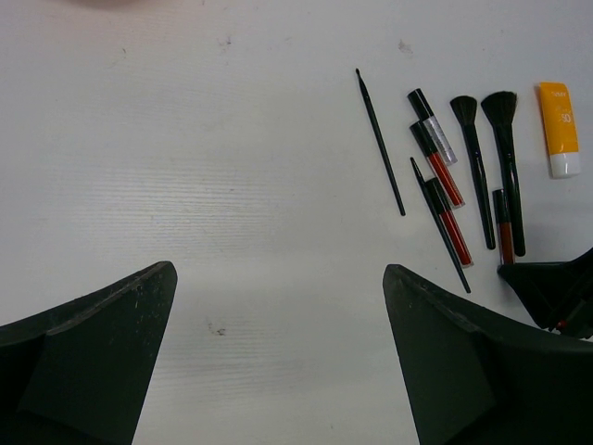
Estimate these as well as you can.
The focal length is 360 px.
Is the orange-white tube at column 557, row 108 to the gripper's left or to its right? -> Right.
does the gripper's pointing line pass within 0.05 metres of the thin black pencil at column 361, row 82 -> Nope.
How far do the fingertips need to slide left or right to match up with the black cap at column 421, row 106? -> Right 0.14 metres.
tcp to the thin black pencil at column 361, row 82 along the approach axis, how far -> 0.28 metres.
